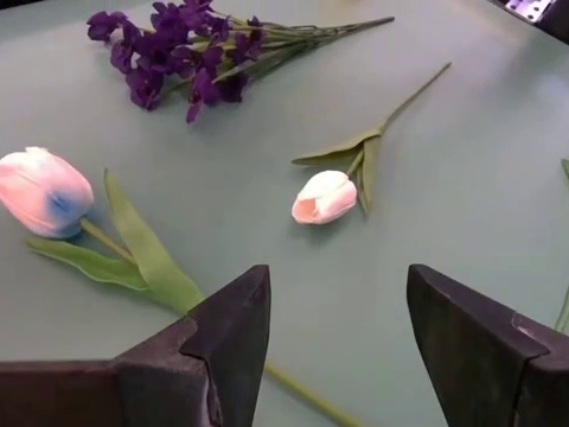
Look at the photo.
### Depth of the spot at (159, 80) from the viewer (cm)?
27.5 cm

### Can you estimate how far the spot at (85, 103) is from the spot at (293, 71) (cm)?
17.5 cm

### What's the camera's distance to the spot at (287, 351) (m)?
0.193 m

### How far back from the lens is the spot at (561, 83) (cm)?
48.7 cm

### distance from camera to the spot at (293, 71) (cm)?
35.1 cm

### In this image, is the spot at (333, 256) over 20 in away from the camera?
No

